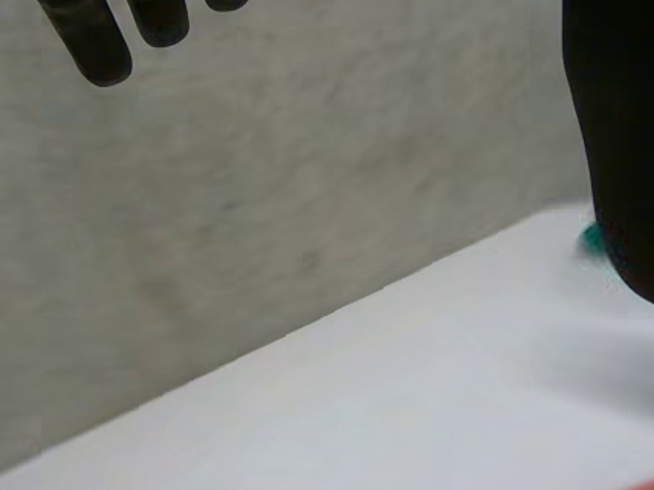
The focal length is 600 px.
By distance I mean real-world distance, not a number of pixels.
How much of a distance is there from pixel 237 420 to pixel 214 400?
66mm

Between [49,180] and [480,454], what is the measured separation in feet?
1.531

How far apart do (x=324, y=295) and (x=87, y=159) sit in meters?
0.320

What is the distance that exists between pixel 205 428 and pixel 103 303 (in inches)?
7.03

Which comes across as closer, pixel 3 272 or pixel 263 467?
pixel 263 467

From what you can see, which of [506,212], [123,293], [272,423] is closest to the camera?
[272,423]

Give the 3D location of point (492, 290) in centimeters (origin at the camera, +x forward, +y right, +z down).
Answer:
(66.0, 18.2, 5.0)

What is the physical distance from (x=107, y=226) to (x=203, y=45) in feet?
0.744

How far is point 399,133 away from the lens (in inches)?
31.52

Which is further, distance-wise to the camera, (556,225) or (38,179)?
(556,225)

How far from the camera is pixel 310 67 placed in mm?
728

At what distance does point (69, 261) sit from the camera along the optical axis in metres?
0.606

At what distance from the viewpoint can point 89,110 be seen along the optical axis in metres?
0.605

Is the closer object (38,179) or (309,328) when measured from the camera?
(38,179)

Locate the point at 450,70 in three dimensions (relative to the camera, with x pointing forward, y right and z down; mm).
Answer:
(840, 176, -250)

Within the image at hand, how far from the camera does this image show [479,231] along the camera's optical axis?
882 millimetres

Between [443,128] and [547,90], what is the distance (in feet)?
0.768

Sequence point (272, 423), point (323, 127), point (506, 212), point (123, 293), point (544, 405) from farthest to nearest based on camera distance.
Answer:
point (506, 212), point (323, 127), point (123, 293), point (272, 423), point (544, 405)

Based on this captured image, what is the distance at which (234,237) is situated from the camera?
0.692 metres

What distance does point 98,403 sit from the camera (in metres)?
0.628

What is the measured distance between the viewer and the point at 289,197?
72.4cm

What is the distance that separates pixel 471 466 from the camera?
0.381 meters

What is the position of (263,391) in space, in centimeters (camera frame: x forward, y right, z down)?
(58.5, -6.0, 13.9)
